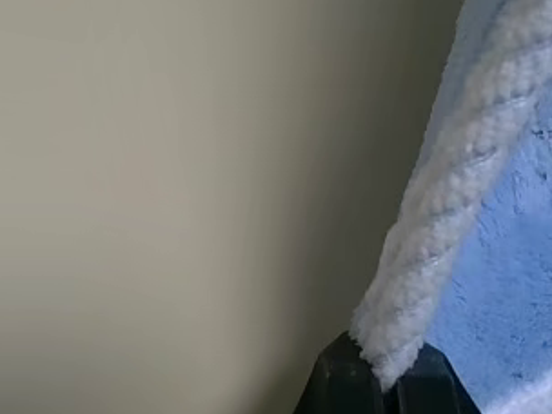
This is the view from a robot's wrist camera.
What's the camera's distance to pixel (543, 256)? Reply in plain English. Pixel (543, 256) lies at roughly 12.9 centimetres from the camera.
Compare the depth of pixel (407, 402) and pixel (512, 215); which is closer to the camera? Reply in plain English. In this photo, of pixel (407, 402) and pixel (512, 215), the one closer to the camera is pixel (407, 402).
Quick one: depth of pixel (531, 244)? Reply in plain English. Seen from the camera, pixel (531, 244) lies at a depth of 13.0 centimetres.
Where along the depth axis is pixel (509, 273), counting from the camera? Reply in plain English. Looking through the camera, pixel (509, 273) is about 12.6 centimetres away.
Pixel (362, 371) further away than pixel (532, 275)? No
